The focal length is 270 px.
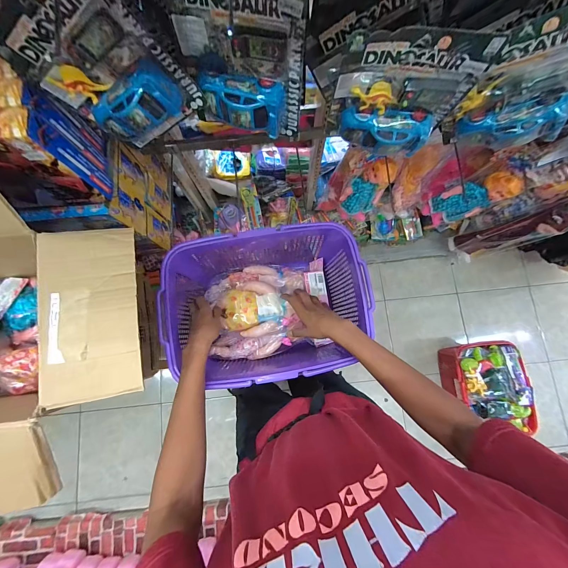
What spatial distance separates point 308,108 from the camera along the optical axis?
931mm

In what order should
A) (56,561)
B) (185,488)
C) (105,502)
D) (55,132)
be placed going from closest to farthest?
1. (185,488)
2. (55,132)
3. (56,561)
4. (105,502)

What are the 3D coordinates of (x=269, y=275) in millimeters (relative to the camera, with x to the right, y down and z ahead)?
(-38, -23, 696)

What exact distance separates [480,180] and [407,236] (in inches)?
17.29

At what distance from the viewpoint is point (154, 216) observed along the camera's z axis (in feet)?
2.608

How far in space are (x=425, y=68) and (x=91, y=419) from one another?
180.3cm

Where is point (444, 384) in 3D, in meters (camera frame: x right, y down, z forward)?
(0.794, 0.498, 1.310)

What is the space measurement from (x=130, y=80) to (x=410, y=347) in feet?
4.847

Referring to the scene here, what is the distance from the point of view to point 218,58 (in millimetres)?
414

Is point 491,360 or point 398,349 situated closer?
point 491,360

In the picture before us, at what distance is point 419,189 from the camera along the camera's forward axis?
970 mm

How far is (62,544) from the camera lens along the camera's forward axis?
1167mm

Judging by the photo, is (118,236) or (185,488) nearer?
(185,488)

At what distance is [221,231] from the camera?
1.261 metres

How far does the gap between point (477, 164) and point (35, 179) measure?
113.4 centimetres

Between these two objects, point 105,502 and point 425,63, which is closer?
point 425,63

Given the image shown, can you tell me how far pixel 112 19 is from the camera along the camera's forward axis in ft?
1.120

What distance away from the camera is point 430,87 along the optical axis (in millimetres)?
388

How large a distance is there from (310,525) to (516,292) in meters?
1.732

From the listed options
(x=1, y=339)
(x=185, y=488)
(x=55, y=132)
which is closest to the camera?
(x=185, y=488)

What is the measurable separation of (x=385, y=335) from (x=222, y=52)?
135.0 cm

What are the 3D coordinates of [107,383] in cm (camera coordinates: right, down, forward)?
(-25.1, 14.2, 37.8)

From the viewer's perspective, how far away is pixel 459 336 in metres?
1.433
